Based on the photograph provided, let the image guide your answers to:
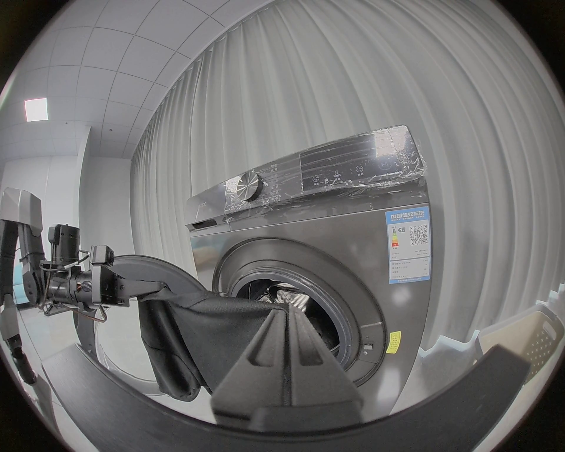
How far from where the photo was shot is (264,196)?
28.3 cm

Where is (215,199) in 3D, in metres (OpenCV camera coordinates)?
(-0.172, -0.068, 0.364)

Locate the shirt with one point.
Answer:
[200, 336]

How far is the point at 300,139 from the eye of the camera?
74.6 centimetres

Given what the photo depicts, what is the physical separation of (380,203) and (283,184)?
16.2 centimetres

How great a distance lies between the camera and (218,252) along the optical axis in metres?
0.381

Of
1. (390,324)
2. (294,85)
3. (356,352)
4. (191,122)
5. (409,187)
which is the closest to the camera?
(409,187)

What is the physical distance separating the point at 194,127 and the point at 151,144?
55.09 inches

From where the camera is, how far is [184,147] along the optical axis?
1.125 meters

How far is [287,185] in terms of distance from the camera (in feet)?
0.855

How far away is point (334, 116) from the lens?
0.621m

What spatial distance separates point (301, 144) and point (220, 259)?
2.260 feet

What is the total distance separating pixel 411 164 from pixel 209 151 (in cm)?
115.1

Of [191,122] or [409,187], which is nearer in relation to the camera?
[409,187]

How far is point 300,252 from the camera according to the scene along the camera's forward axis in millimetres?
272

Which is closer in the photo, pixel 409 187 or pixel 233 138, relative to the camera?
pixel 409 187

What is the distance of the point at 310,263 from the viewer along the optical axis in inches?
10.48

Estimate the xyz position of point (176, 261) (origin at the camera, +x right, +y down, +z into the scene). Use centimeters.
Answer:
(-108.7, 36.4, 133.7)
